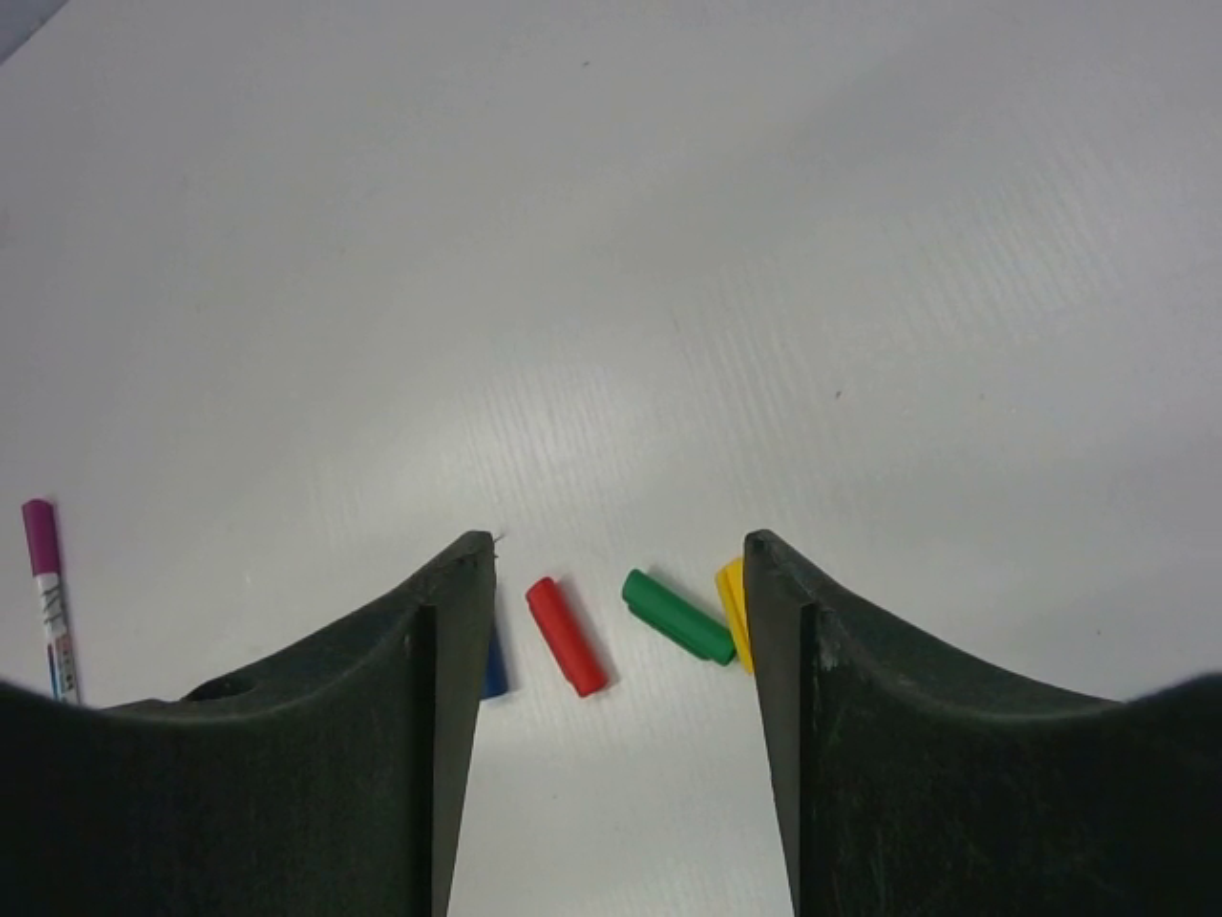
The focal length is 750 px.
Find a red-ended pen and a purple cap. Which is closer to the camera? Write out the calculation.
Red-ended pen: at (554, 616), depth: about 25.8 cm
Purple cap: at (41, 514), depth: about 39.8 cm
Depths: 25.8 < 39.8
Closer: red-ended pen
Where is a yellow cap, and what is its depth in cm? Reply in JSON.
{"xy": [728, 574], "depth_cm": 23.4}
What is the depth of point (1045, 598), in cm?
20.4
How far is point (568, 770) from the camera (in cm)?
25.9
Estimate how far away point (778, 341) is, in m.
0.243
